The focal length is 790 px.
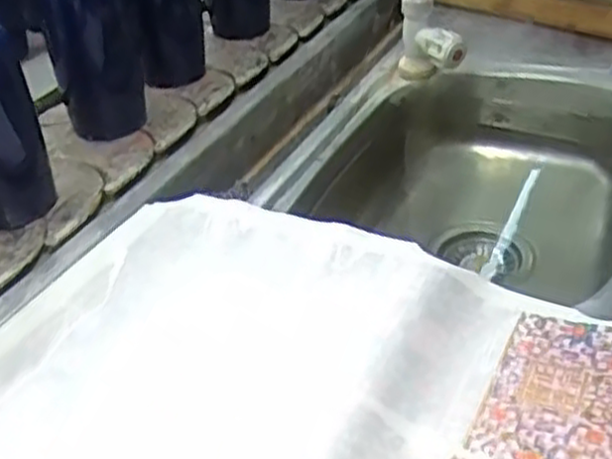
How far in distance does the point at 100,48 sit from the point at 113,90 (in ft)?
0.15

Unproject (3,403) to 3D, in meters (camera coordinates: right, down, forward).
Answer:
(-0.196, 0.113, 0.523)

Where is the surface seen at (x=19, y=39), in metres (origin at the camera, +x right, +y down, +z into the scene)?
(-0.367, -0.244, 1.017)

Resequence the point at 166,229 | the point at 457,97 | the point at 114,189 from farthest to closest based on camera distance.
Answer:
the point at 457,97
the point at 114,189
the point at 166,229

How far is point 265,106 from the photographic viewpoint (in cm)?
84.5

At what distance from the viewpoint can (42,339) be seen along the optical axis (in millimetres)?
550

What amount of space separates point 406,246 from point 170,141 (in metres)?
0.30

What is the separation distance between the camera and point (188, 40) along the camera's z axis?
2.948 ft

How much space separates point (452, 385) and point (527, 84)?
514 mm

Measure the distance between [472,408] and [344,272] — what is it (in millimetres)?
151

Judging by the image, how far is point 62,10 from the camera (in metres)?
0.75

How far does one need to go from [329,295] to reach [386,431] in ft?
0.45

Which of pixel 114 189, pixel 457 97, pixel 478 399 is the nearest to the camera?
pixel 478 399

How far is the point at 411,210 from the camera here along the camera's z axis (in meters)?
1.05

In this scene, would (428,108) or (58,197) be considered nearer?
(58,197)

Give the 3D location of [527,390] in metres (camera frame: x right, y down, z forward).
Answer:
(0.136, 0.098, 0.480)

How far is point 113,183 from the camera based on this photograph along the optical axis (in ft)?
2.35

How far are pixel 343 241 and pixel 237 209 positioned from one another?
102 millimetres

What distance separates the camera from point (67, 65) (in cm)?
77.8

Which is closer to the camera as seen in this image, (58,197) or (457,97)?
(58,197)

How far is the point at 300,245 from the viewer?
0.62m

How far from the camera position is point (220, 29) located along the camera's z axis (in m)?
1.03

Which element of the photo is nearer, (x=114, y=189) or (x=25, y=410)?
(x=25, y=410)
